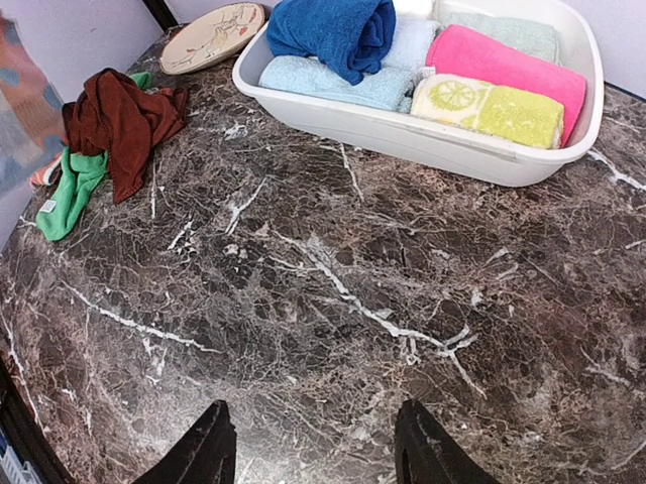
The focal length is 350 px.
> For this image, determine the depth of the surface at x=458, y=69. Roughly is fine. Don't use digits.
Twenty-eight centimetres
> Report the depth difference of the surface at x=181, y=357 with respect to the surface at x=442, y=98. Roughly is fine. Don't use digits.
Four centimetres
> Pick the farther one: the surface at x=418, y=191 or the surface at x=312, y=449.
The surface at x=418, y=191
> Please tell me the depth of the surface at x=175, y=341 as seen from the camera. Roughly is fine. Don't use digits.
Thirty centimetres
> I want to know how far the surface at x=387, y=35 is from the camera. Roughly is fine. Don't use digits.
Twenty-nine centimetres
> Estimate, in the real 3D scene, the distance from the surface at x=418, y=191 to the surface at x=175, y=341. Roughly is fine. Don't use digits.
Twenty-seven centimetres
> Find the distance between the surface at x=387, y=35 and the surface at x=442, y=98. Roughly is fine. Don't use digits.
Ten centimetres
